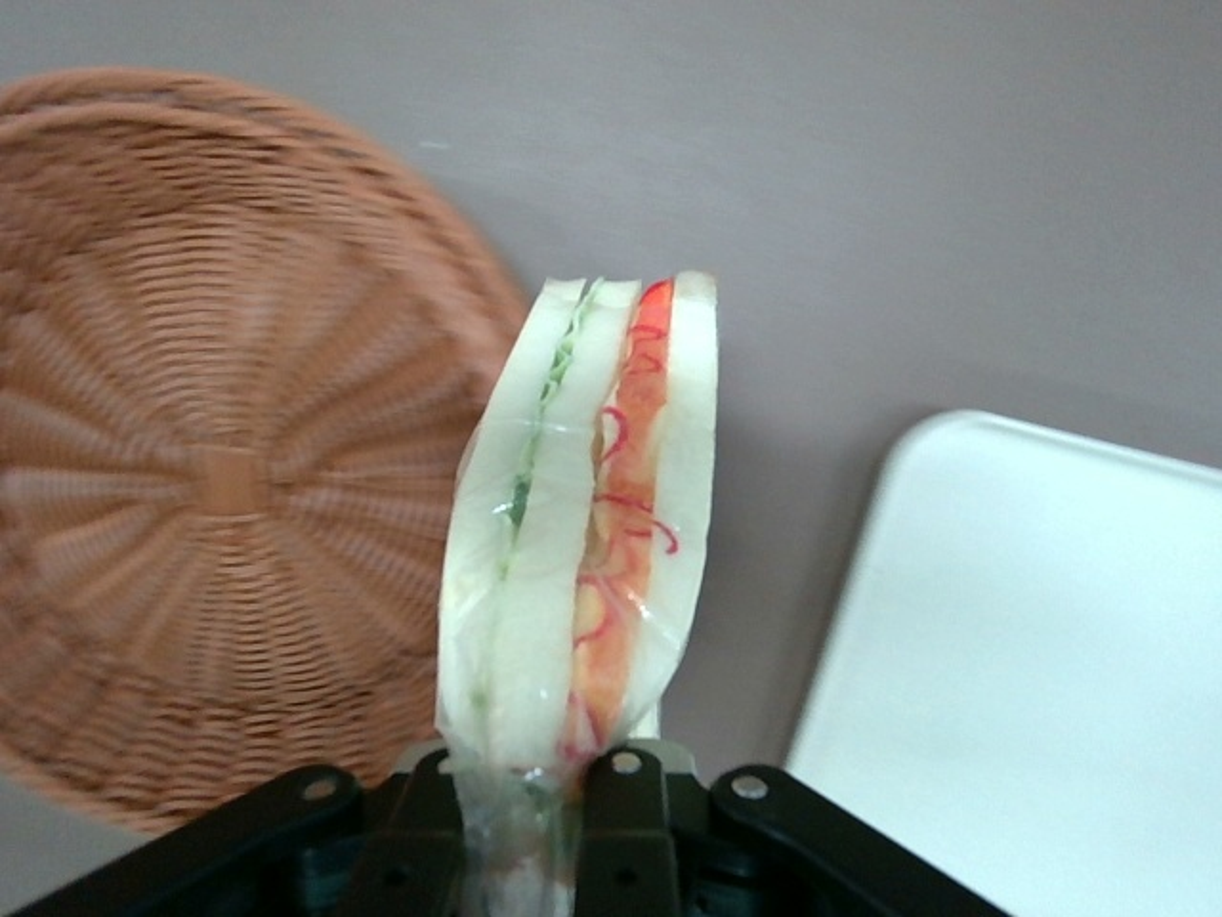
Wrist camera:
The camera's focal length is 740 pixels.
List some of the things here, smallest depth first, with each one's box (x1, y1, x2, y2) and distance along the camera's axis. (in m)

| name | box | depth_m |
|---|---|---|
| brown wicker basket | [0, 69, 525, 829] | 0.298 |
| white tray | [787, 413, 1222, 917] | 0.331 |

